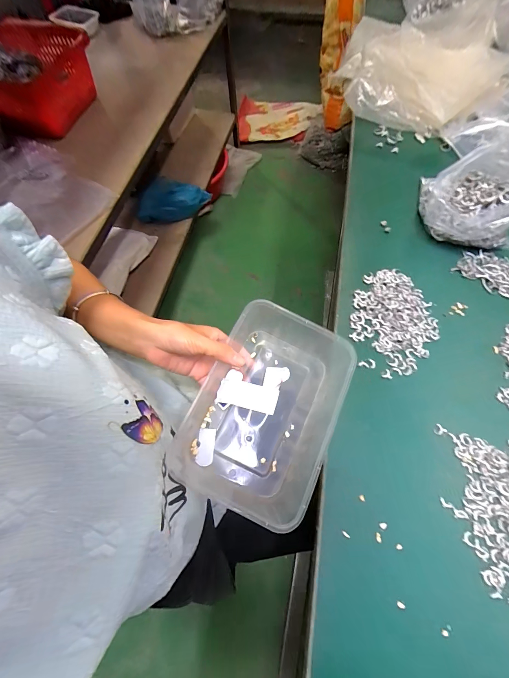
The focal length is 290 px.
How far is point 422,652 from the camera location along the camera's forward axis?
28.3 cm

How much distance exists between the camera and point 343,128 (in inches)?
52.30

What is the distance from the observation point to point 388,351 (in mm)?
414

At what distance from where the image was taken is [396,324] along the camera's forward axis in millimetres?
428

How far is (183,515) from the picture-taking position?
0.294 m

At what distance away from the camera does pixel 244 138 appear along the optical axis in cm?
159.0

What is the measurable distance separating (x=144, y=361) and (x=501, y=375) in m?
0.497

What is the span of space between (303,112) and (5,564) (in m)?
1.916

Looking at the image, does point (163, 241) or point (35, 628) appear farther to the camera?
point (163, 241)

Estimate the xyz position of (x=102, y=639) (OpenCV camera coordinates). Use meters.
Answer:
(-0.095, 0.189, 0.180)

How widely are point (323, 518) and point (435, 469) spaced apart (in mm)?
152

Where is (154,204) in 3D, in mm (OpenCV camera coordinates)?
(-407, -548, 1167)

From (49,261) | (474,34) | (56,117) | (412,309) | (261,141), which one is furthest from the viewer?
(261,141)

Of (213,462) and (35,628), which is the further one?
(213,462)

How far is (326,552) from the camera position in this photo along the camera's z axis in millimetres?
319

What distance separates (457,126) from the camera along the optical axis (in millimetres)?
587

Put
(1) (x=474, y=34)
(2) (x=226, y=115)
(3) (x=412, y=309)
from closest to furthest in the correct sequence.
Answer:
(3) (x=412, y=309) < (1) (x=474, y=34) < (2) (x=226, y=115)

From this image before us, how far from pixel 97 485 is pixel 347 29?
1524 mm

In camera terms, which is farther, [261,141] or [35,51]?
[261,141]

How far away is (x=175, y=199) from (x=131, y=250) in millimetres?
265

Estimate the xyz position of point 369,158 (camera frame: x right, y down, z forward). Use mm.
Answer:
(227, -356, 569)

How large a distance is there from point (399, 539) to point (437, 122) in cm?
74.5

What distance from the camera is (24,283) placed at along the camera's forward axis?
24.9 centimetres
